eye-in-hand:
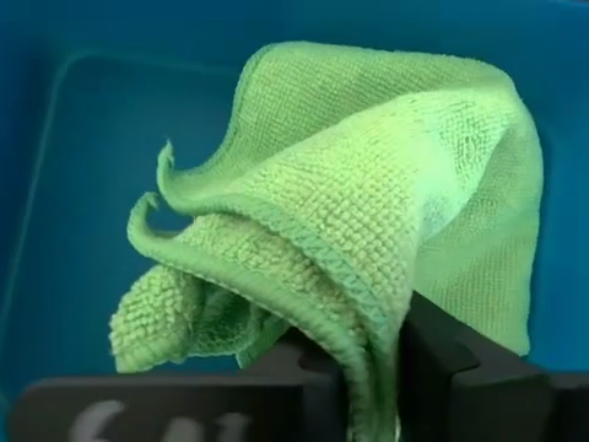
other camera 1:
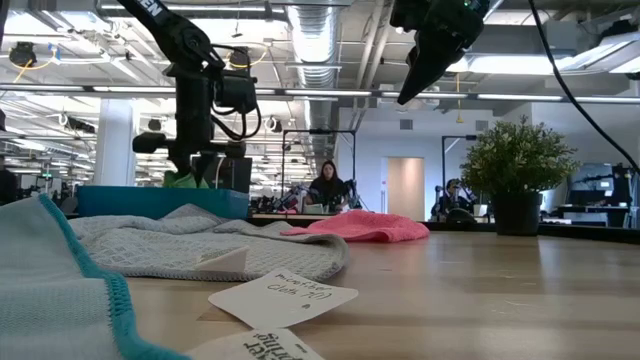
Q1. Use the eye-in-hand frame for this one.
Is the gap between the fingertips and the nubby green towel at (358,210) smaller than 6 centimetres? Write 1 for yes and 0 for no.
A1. 1

